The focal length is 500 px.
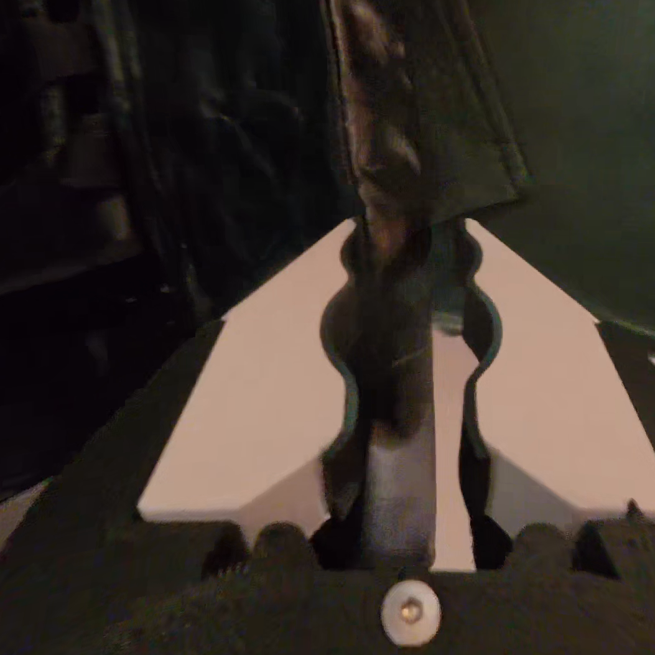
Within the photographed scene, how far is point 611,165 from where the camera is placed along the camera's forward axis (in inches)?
6.93

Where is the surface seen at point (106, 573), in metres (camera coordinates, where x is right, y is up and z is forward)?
(-0.024, -0.027, 0.066)

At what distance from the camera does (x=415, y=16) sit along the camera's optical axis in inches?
7.83

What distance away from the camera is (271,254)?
0.764 feet

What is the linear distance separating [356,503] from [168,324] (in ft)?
0.777

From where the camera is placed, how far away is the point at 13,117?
14.40 inches

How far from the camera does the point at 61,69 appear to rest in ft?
0.888

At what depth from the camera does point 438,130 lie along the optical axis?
0.705ft

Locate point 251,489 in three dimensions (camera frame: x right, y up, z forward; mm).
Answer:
(-9, -20, 71)

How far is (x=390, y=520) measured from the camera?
0.134 meters

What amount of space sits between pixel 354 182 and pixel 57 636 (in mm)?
95

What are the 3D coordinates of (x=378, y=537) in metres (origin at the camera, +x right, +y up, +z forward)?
(0.015, -0.052, 0.134)

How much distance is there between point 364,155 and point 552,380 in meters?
0.072

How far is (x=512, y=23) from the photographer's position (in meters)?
0.173

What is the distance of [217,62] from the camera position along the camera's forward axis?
0.723ft
